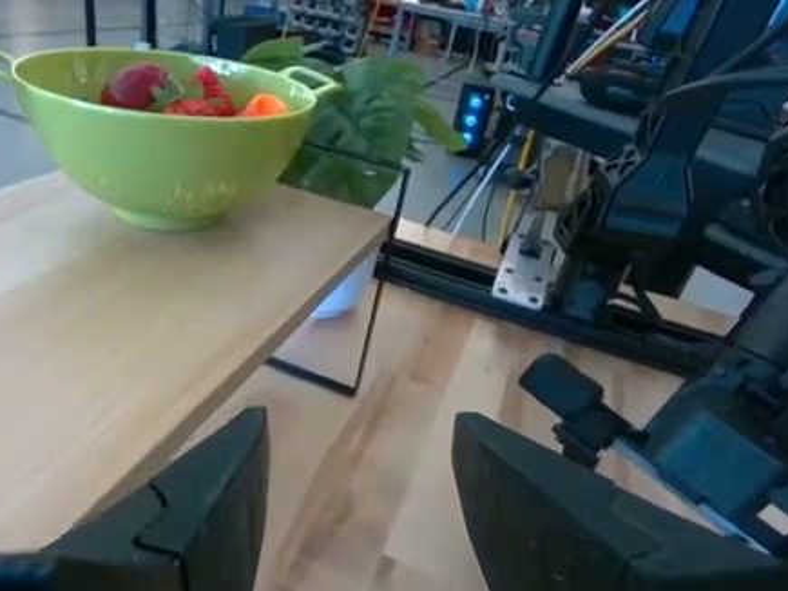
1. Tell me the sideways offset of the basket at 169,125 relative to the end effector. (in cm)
Left 6.9 cm
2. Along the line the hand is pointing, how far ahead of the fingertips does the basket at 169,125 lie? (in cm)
Approx. 16.1 cm
